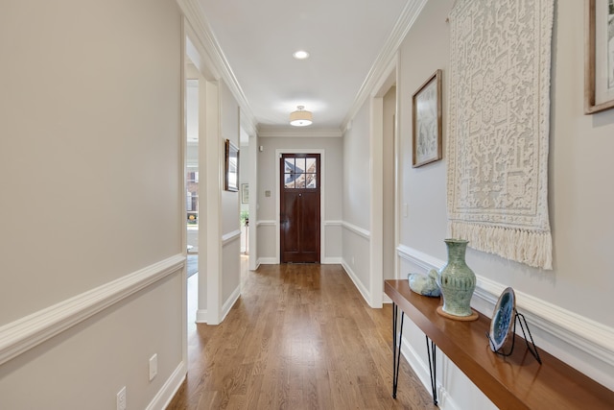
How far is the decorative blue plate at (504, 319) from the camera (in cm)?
91.6
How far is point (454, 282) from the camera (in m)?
1.165
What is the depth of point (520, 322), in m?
0.915
